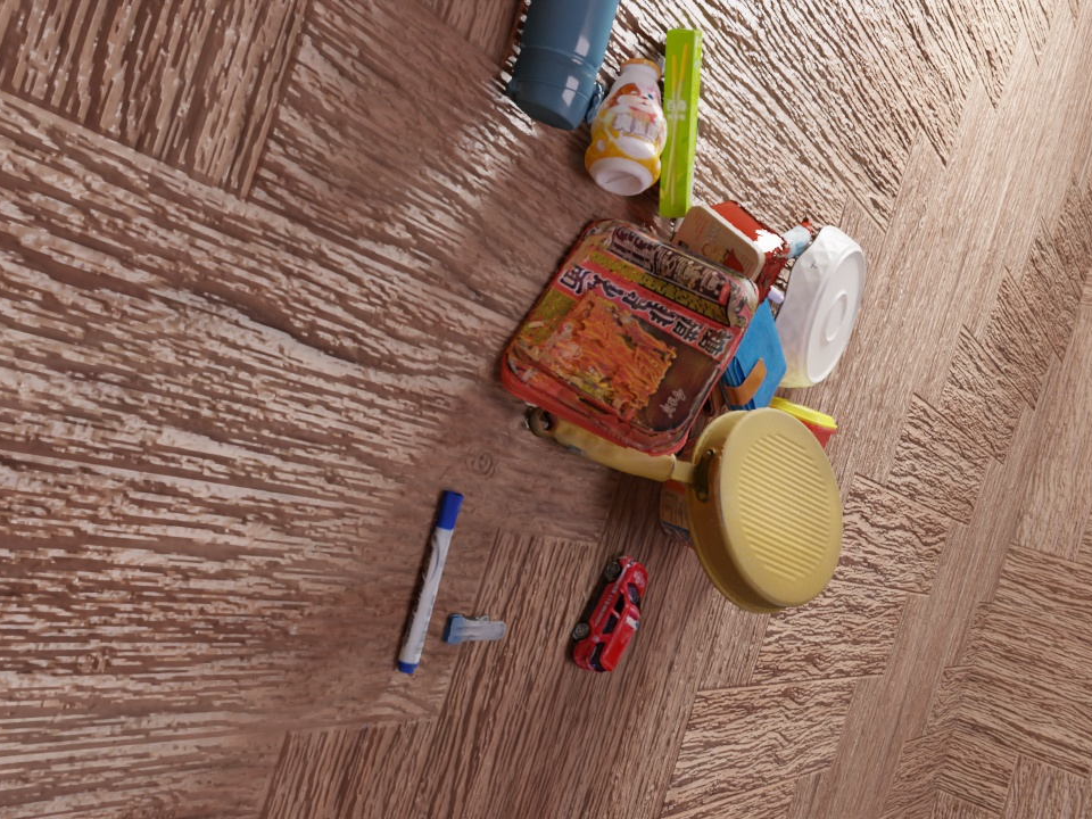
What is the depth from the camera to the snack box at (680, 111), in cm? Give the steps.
Edge pixels: (683, 28), (676, 218)
Actual size across the line of sight ~ 16.8 cm
Size in the image = sqrt((683 - 676)**2 + (218 - 28)**2) = 190 px
Focal length ~ 1040 px
Depth = focal length * actual size / size in the image = 1040 * 16.8 / 190 = 92.0 cm
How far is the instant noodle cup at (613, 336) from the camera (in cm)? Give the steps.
Edge pixels: (672, 244), (580, 427)
Actual size across the line of sight ~ 17.1 cm
Size in the image = sqrt((672 - 580)**2 + (427 - 244)**2) = 205 px
Depth = focal length * actual size / size in the image = 1040 * 17.1 / 205 = 86.8 cm
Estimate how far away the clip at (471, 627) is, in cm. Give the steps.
Edge pixels: (443, 630), (506, 630)
Actual size across the line of sight ~ 5.3 cm
Size in the image = 506 - 443 = 63 px
Depth = focal length * actual size / size in the image = 1040 * 5.3 / 63 = 87.5 cm
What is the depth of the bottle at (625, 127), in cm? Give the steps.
Edge pixels: (643, 58), (616, 195)
Actual size across the line of sight ~ 11.5 cm
Size in the image = sqrt((643 - 616)**2 + (195 - 58)**2) = 140 px
Depth = focal length * actual size / size in the image = 1040 * 11.5 / 140 = 85.4 cm
